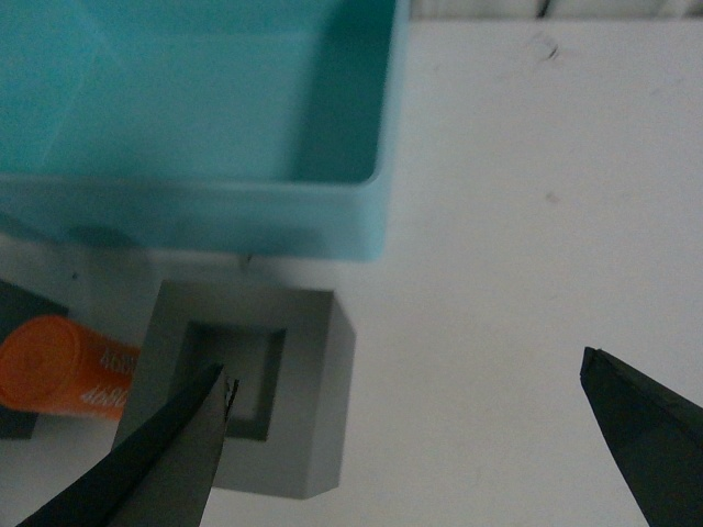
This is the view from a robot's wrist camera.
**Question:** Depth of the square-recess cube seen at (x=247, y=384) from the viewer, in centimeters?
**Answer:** 21.3

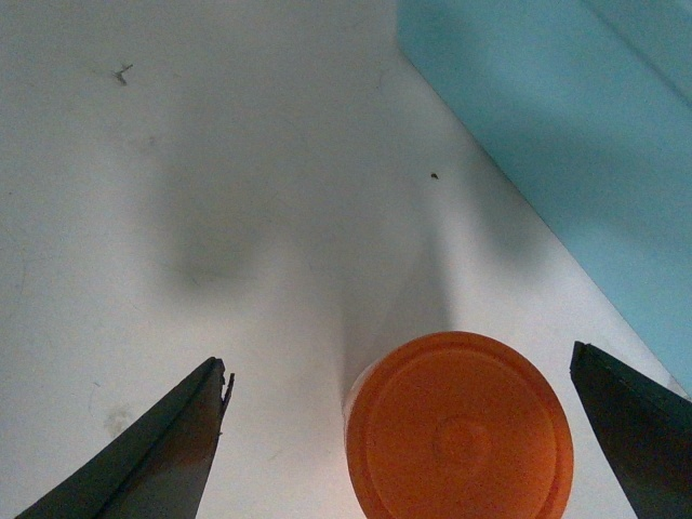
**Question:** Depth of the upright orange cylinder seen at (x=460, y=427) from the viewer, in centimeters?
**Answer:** 8.5

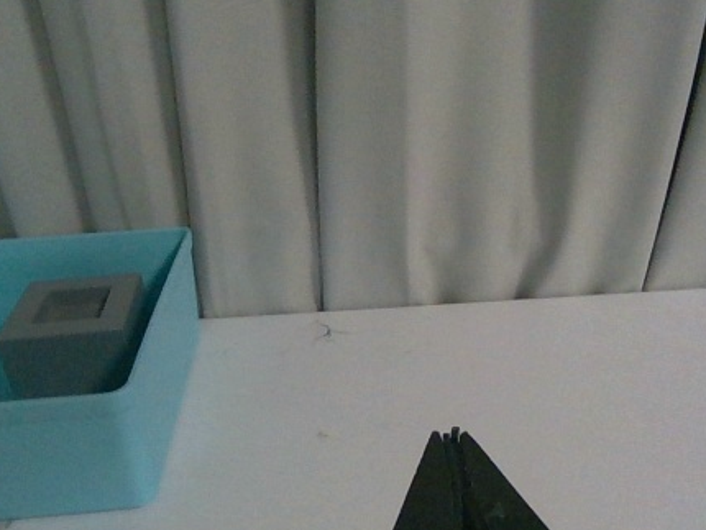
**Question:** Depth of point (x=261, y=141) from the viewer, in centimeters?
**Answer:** 56.2

